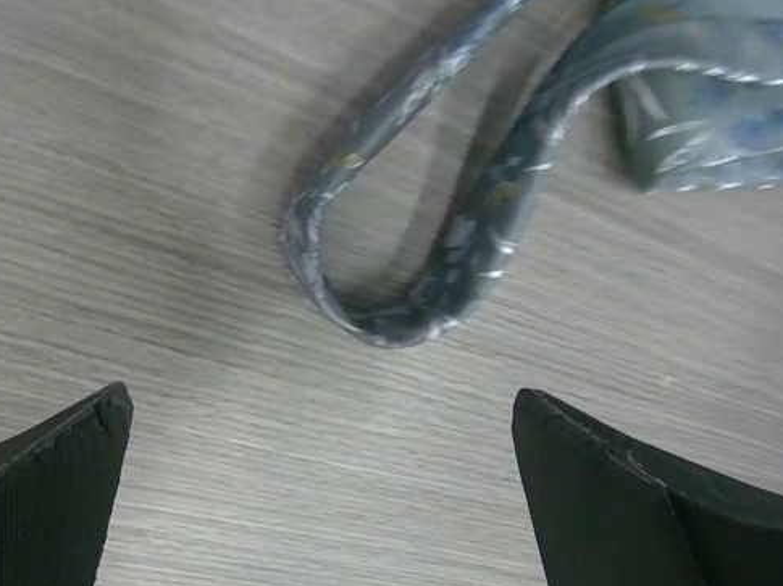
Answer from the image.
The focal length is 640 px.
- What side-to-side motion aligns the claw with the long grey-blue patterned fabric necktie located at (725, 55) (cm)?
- right: 12.3cm
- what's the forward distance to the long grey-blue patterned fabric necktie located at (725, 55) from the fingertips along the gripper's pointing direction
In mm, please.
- 106mm
